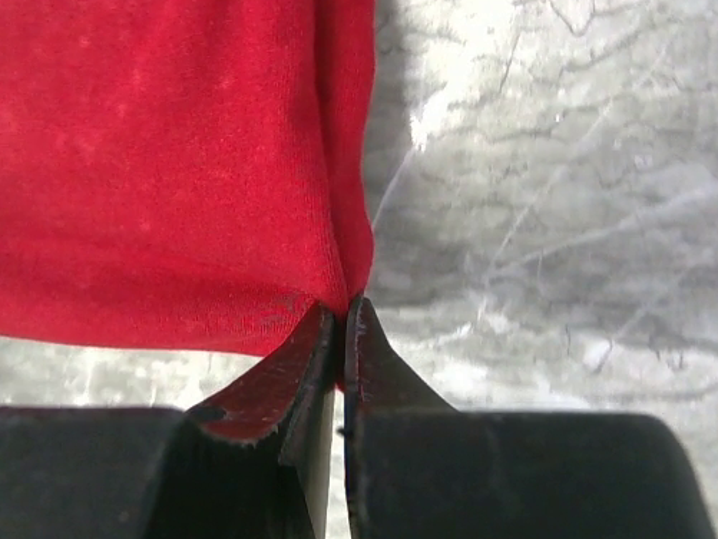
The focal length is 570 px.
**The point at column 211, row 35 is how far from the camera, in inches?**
5.4 in

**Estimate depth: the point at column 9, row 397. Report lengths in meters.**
0.268 m

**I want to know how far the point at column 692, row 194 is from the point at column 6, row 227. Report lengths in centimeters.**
21.0 cm

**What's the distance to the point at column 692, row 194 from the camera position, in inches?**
5.2 in

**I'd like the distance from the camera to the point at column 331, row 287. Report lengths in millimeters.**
153 mm

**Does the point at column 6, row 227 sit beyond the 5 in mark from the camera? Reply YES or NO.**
YES

